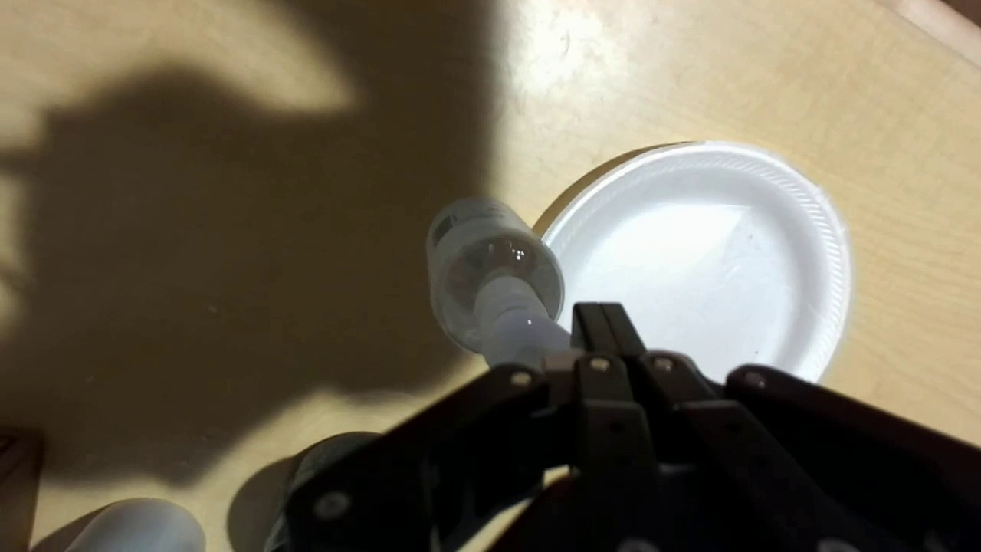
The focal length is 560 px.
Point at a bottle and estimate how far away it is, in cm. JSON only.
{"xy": [493, 280], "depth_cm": 22.7}
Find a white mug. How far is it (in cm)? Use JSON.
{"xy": [142, 526], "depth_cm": 32.4}
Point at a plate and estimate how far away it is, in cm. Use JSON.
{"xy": [700, 264], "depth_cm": 35.3}
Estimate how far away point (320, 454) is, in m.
0.34
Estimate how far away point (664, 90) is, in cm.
32.0
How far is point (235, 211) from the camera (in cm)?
30.2
